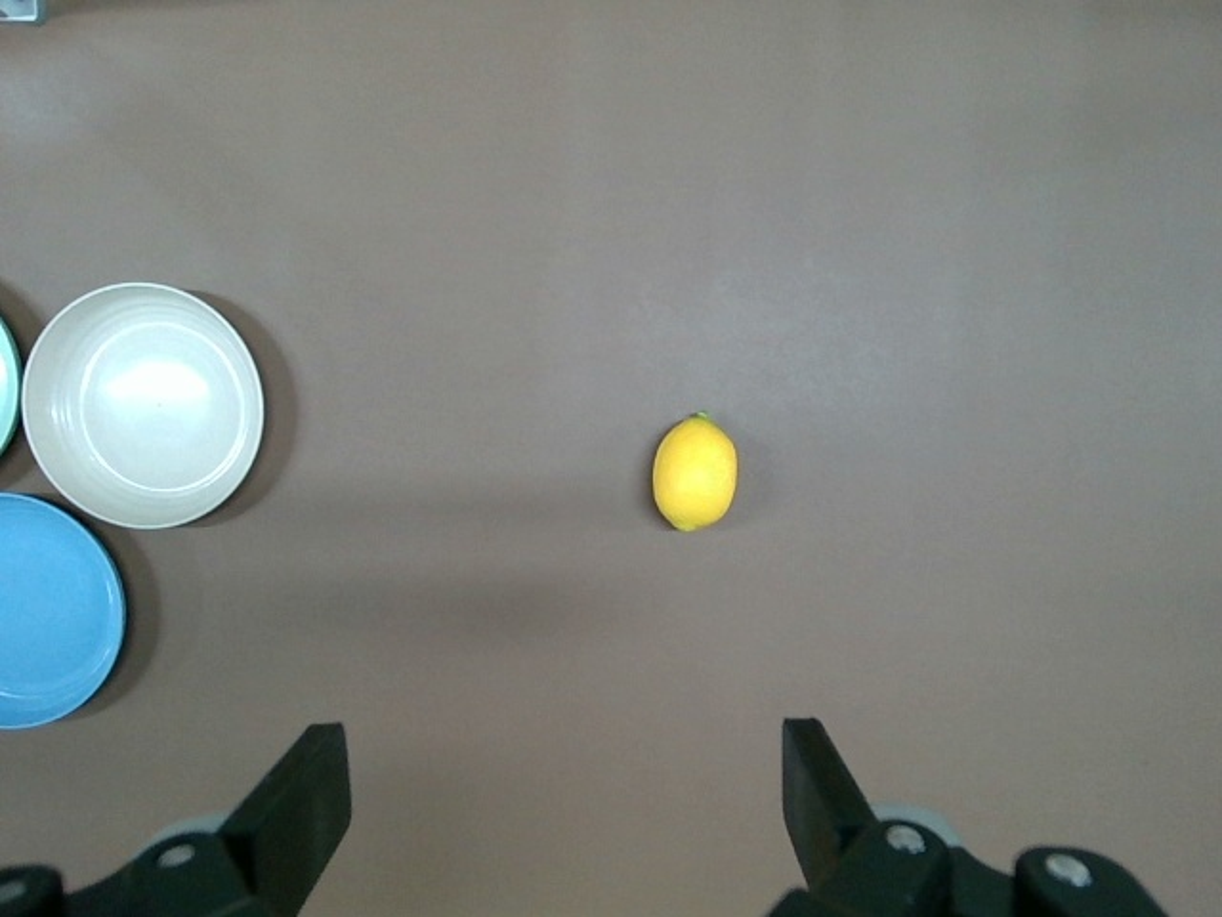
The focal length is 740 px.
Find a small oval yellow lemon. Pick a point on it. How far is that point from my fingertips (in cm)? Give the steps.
Where the fingertips would meet: at (566, 730), depth ≈ 16.4 cm
Small oval yellow lemon: at (695, 472), depth ≈ 55.1 cm
Ahead = object depth - fingertip depth = 55.1 - 16.4 = 38.7 cm
Right of the fingertips ≈ 7.1 cm
Down from the fingertips ≈ -5.1 cm
Distance = sqrt(ahead^2 + right^2 + down^2) = sqrt(38.7^2 + 7.1^2 + (-5.1)^2) = 39.7 cm
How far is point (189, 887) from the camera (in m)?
0.096
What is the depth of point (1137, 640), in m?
0.608
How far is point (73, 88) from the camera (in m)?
0.602
